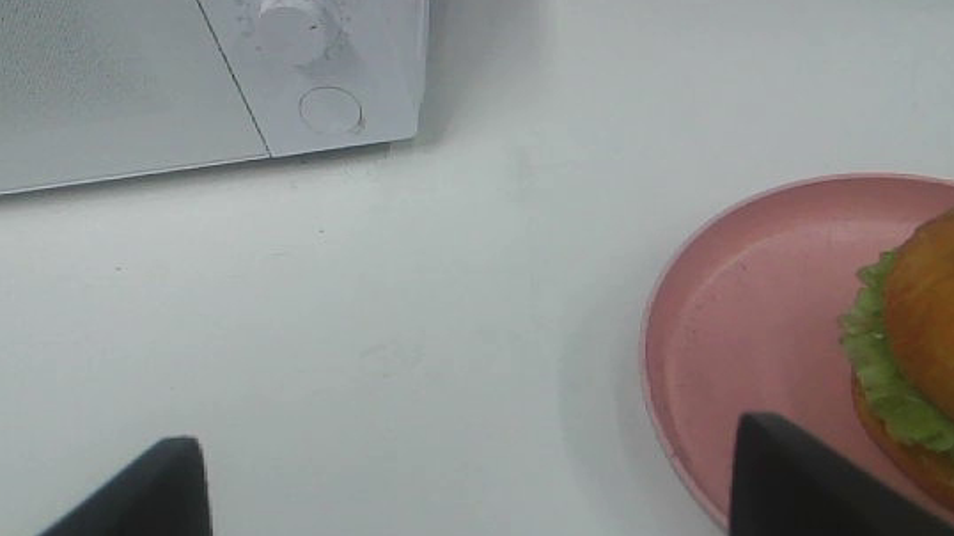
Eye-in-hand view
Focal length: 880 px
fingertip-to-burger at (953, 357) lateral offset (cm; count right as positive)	+16.9
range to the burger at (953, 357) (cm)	29.8
